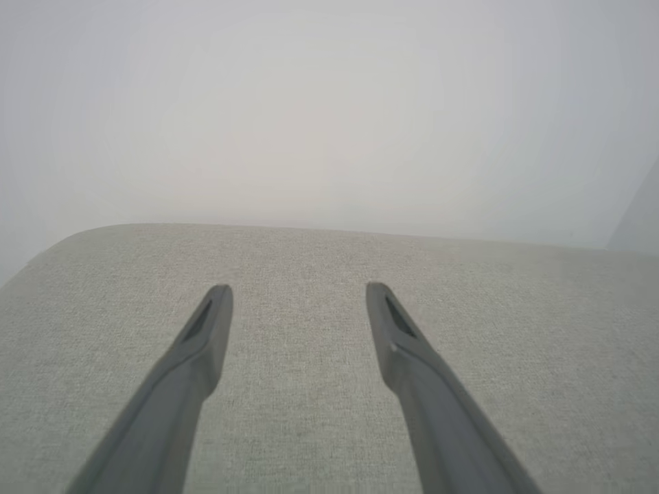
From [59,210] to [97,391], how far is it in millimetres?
494

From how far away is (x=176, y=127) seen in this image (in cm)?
51.5

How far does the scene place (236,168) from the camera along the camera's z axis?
1.844ft

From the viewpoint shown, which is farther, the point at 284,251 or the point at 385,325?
the point at 284,251

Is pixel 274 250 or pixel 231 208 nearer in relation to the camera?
pixel 274 250

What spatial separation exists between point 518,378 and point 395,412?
0.103 meters

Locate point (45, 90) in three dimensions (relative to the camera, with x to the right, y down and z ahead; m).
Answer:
(-0.425, -0.235, 0.458)

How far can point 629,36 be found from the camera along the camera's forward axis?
539 mm

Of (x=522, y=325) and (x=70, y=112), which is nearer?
(x=522, y=325)

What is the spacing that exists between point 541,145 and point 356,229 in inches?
14.32

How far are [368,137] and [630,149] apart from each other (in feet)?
1.692

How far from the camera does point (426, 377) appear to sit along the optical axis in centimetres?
7.0

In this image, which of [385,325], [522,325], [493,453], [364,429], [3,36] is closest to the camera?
[493,453]

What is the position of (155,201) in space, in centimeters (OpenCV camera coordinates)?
(-30.6, -8.1, 57.3)

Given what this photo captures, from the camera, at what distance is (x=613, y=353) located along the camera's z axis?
28.9cm

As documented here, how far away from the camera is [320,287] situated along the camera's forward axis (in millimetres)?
333

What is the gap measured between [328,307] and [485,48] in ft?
1.558

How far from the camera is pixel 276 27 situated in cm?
45.1

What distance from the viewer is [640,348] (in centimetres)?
29.6

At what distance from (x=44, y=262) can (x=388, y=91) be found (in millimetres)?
523

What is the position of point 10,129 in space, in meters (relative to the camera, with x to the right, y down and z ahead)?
(-0.502, -0.186, 0.478)

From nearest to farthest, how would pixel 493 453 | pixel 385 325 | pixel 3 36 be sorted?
pixel 493 453 → pixel 385 325 → pixel 3 36

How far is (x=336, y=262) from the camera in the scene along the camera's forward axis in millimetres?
377
